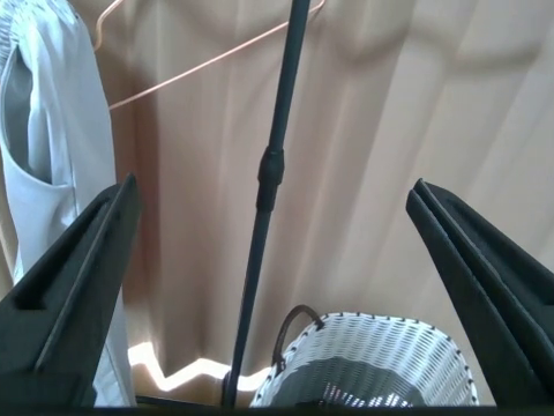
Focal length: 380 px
What's the camera depth reading for the surface at (159, 370)?
[A] 170.9 centimetres
[B] 104.5 centimetres
B
What's the camera depth reading for the surface at (87, 253)?
[A] 12.2 centimetres
[B] 21.3 centimetres
A
What's the camera depth reading for the surface at (439, 178)?
[A] 165.2 centimetres
[B] 105.2 centimetres
[C] 67.0 centimetres
C
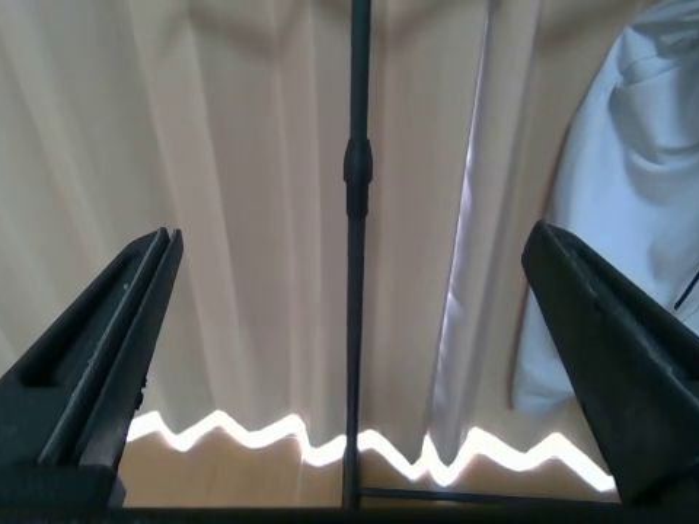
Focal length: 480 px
What's the camera depth reading for the surface at (281, 274)?
[A] 41.9 centimetres
[B] 20.0 centimetres
[C] 87.7 centimetres
C
What's the camera depth reading for the surface at (88, 133)?
[A] 71.1 centimetres
[B] 33.5 centimetres
[C] 103.6 centimetres
[D] 48.8 centimetres
A
What's the camera depth reading for the surface at (261, 300)?
[A] 18.4 centimetres
[B] 31.3 centimetres
[C] 53.2 centimetres
[D] 90.5 centimetres
D
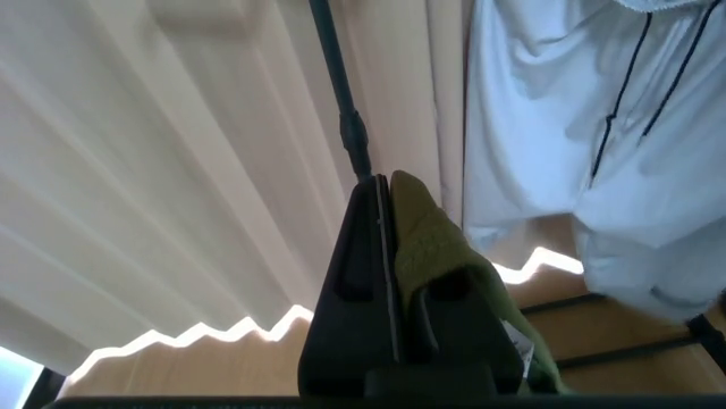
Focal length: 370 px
What's the camera depth reading for the surface at (491, 42)?
[A] 121.2 centimetres
[B] 57.2 centimetres
[C] 256.4 centimetres
B
What's the camera depth reading for the surface at (641, 40)?
[A] 164.8 centimetres
[B] 88.7 centimetres
[C] 47.7 centimetres
[D] 25.7 centimetres
C
What's the camera depth reading for the surface at (269, 376)?
[A] 42.6 centimetres
[B] 25.9 centimetres
[C] 69.9 centimetres
[D] 114.9 centimetres
D
